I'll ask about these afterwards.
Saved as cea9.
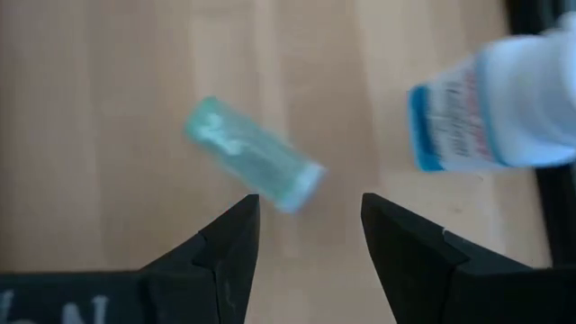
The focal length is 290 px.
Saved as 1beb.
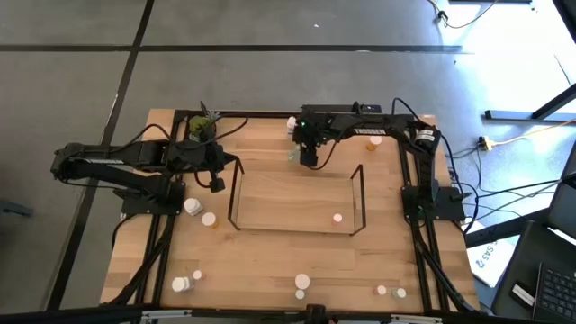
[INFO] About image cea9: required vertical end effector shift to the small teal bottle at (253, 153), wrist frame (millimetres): 8 up
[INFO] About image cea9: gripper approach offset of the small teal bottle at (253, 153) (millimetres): 41
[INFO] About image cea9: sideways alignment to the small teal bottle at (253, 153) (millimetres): 28 left
